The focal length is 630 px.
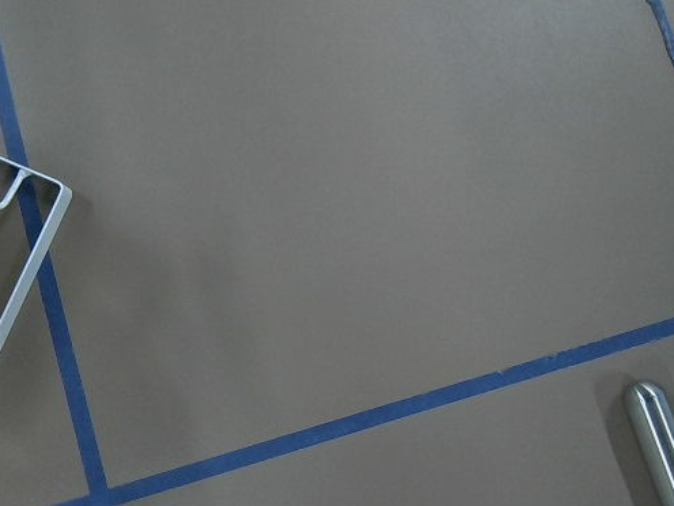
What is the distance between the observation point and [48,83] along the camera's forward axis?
1.248 ft

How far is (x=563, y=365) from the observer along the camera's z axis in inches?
14.39

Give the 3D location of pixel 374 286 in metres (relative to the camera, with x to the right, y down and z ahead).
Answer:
(0.022, 0.020, 0.369)

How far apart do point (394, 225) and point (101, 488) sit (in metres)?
0.221

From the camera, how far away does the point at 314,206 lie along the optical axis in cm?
37.5

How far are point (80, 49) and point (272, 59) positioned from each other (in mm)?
113

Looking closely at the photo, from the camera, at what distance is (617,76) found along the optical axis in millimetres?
395

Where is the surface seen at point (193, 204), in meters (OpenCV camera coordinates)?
(-0.083, -0.028, 0.372)

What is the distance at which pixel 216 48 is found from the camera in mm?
388

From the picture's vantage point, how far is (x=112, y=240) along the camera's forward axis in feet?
1.205

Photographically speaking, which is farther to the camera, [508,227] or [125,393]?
[508,227]

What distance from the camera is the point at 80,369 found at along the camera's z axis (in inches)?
14.00

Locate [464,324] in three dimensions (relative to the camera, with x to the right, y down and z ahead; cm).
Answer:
(7.4, 4.2, 36.7)

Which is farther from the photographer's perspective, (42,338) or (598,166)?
(598,166)

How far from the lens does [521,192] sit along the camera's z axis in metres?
0.381

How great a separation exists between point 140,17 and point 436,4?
0.181m

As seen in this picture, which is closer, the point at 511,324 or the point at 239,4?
the point at 511,324

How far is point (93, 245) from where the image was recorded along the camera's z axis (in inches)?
14.43

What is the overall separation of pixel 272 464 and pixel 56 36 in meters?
0.281

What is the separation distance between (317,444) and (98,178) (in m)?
0.198

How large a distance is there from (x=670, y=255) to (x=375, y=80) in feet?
0.683
